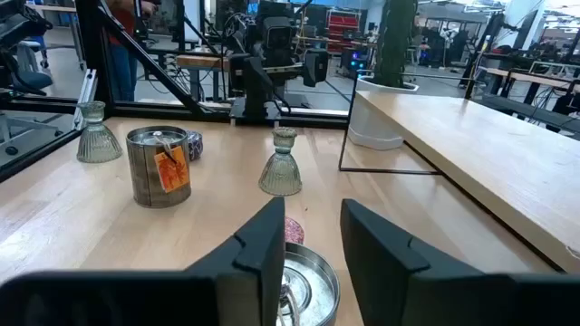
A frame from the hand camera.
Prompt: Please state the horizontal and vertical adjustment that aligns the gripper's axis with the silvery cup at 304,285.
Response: 0.1 centimetres left, then 8.4 centimetres down.

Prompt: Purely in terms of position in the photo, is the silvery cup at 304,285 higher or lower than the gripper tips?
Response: Lower.

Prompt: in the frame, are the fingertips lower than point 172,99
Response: Yes.

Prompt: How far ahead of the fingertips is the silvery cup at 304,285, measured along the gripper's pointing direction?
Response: 5.2 centimetres.

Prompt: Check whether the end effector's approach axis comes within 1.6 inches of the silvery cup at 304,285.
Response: No.

